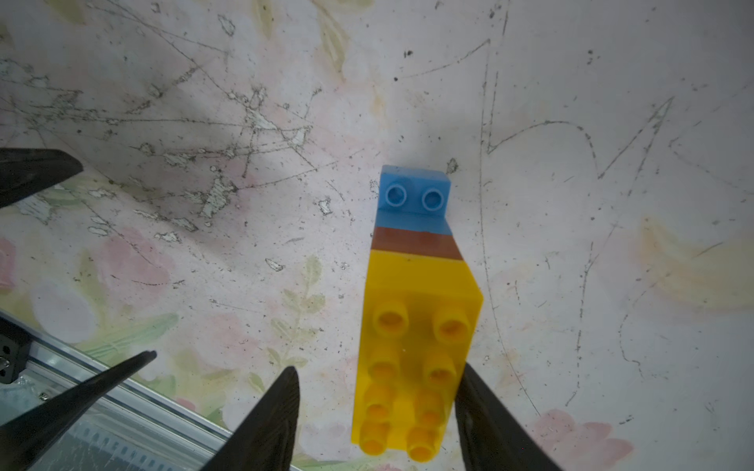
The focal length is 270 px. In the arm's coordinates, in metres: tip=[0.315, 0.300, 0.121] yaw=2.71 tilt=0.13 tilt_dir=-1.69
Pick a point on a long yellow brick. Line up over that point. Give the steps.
Long yellow brick: at (417, 326)
Where the gripper would land: (375, 381)
Error right in the image: about 0.013 m
Error up in the image: about 0.028 m
Image right, in the arm's axes = (cos(yaw), sin(yaw)) = (cos(2.71), sin(2.71)) = (-0.908, 0.418)
Image up, in the arm's axes = (-sin(yaw), cos(yaw)) = (-0.418, -0.908)
Move = error right * image right + error up * image up = 0.013 * (-0.908, 0.418) + 0.028 * (-0.418, -0.908) = (-0.024, -0.020) m
New position = tip + move = (0.315, 0.300) + (-0.024, -0.020) = (0.291, 0.280) m
Distance to move = sqrt((-0.024)^2 + (-0.020)^2) = 0.031 m
Lined up already (within 0.02 m)? 0.031 >= 0.02, so no
